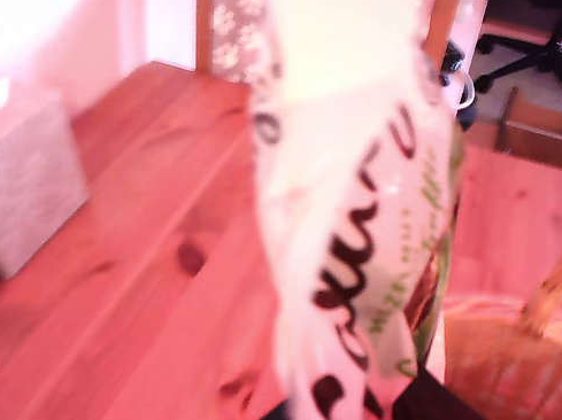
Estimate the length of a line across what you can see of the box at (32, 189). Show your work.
True span ~ 14.9 cm
Endpoints: (32, 85), (32, 255)
Span in the image = 255 - 85 = 170 px
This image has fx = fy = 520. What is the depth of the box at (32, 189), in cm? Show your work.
Depth = focal length * true span / span in the image = 520 * 14.9 / 170 = 45.6 cm
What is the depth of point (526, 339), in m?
0.356
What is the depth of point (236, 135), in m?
0.636
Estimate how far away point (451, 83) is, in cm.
150.9
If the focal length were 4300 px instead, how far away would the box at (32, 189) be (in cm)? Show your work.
Depth = focal length * true span / span in the image = 4300 * 14.9 / 170 = 376.9 cm
